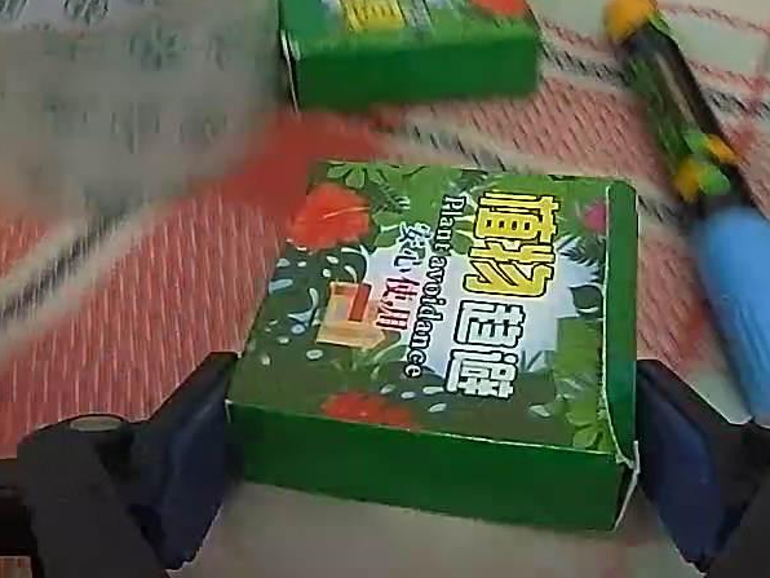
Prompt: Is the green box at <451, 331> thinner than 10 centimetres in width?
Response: yes

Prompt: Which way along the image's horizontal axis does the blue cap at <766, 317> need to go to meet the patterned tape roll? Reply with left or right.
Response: left

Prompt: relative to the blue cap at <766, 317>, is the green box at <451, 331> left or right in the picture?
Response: left

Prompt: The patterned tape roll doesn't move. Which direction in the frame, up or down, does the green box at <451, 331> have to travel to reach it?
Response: up

